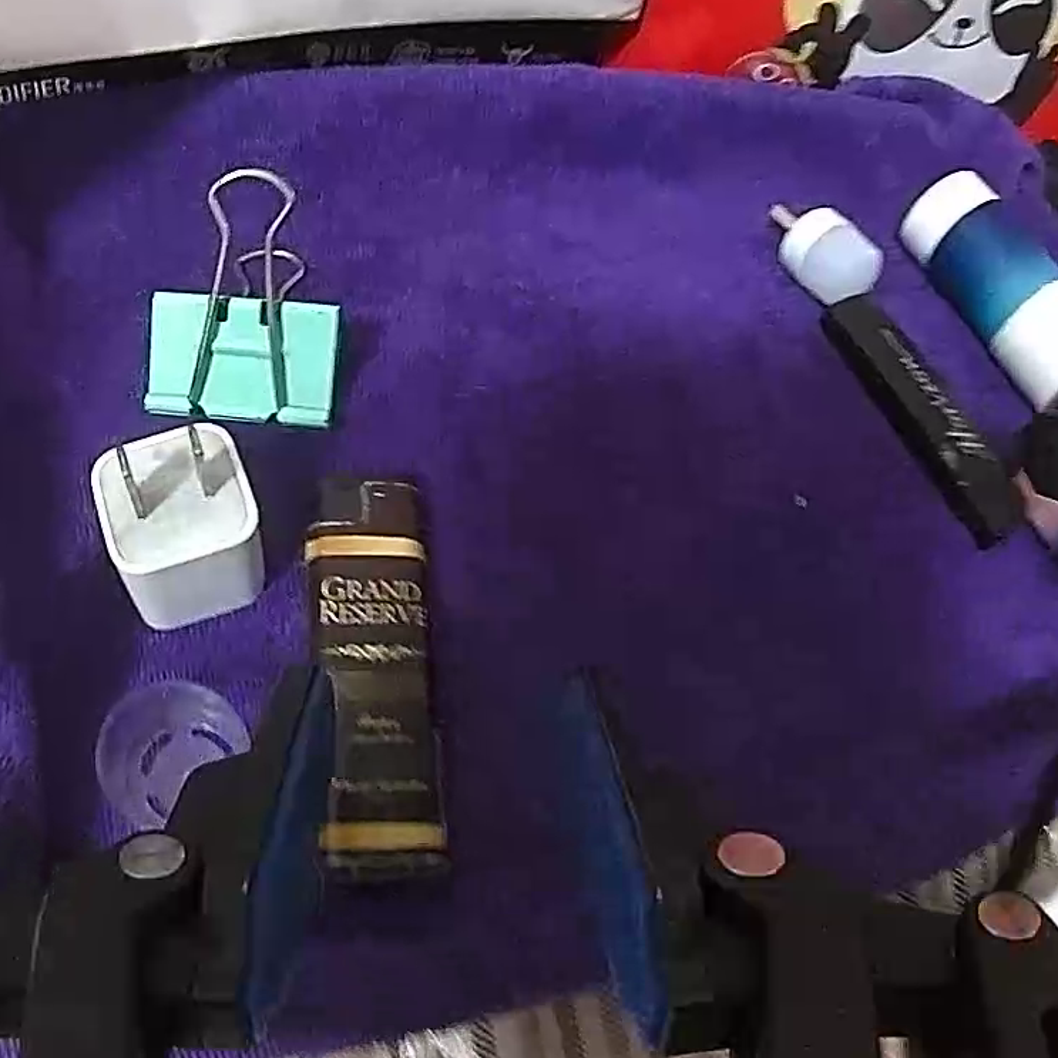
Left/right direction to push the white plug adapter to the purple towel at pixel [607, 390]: right.
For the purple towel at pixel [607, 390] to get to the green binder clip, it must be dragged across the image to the left.
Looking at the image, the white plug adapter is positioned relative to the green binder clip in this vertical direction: down.
